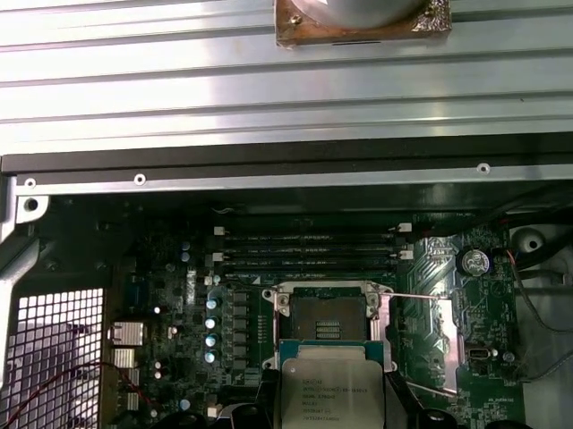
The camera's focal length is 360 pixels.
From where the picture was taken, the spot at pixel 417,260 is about 27.7 centimeters away.
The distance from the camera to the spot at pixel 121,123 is 33.6 centimeters.
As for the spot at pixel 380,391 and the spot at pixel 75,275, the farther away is the spot at pixel 75,275.
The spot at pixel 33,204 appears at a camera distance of 15.6 centimeters.
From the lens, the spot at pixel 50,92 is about 34.7 centimeters away.
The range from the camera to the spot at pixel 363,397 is 13.4 centimeters.
